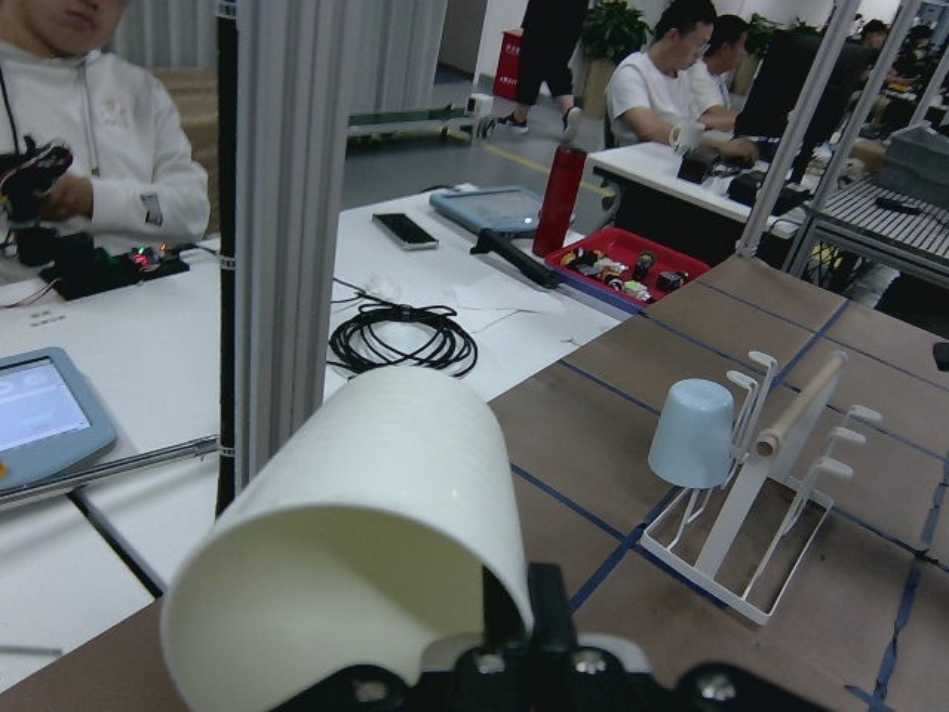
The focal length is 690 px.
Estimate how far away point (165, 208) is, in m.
1.321
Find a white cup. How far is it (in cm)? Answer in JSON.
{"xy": [344, 562], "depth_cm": 18.6}
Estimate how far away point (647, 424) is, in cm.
86.3
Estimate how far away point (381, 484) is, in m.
0.135
